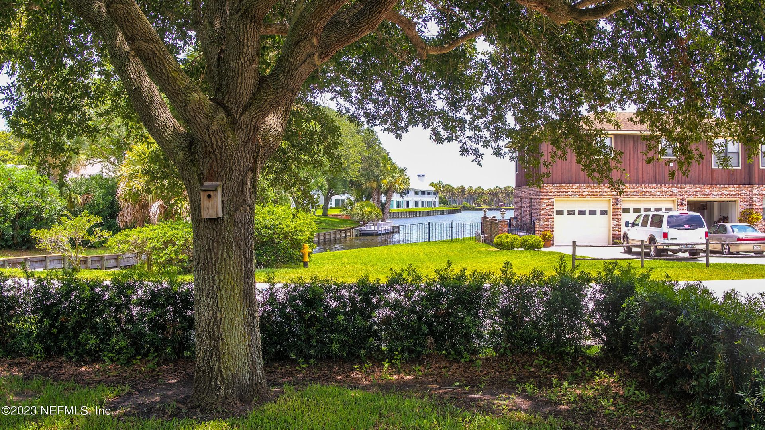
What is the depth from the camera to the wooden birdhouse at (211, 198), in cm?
392.6
